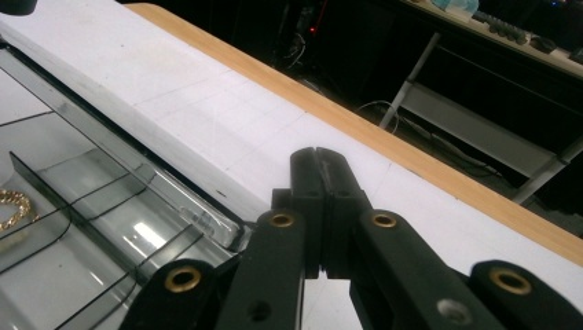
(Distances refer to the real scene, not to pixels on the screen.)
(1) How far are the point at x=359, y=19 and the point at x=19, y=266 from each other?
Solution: about 167.9 cm
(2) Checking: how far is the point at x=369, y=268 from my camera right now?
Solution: about 6.8 cm
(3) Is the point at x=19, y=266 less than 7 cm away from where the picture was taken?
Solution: no
